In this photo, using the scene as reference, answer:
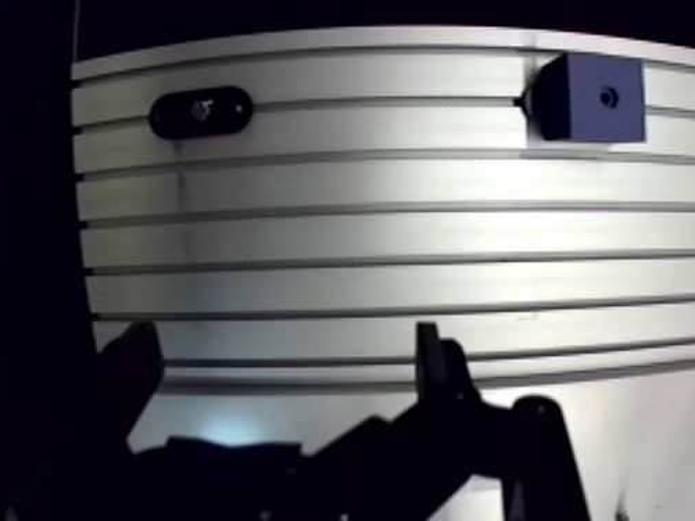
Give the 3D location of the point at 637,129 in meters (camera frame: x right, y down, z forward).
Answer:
(0.249, -0.116, 0.400)

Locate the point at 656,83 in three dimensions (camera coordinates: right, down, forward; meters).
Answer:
(0.314, -0.185, 0.457)

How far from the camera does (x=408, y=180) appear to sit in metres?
0.489

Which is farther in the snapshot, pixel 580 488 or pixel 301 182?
pixel 301 182

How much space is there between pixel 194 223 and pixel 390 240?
0.625 ft

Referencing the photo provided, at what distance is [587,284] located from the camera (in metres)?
0.497

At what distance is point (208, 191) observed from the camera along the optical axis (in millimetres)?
500

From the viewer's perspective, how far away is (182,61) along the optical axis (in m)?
0.481

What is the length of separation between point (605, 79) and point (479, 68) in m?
0.122

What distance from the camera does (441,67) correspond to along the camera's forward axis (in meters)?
0.469

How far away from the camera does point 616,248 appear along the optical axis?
489 millimetres

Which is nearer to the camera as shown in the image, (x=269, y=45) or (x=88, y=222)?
(x=269, y=45)

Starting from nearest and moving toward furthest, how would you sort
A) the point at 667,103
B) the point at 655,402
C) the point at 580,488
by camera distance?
the point at 580,488 → the point at 667,103 → the point at 655,402

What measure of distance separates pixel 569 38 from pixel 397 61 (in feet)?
0.568

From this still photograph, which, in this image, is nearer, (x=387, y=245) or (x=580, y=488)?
(x=580, y=488)

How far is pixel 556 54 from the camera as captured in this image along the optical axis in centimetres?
46.5

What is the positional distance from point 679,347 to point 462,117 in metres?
0.350

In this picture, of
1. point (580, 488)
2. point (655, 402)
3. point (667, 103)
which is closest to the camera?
point (580, 488)

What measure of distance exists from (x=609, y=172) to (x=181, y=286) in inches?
17.44

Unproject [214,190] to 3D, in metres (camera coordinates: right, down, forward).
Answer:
(-0.128, -0.068, 0.499)

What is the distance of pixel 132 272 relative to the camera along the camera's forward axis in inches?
20.57

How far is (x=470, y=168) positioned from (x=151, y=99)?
319 millimetres

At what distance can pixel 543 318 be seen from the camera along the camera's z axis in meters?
0.505
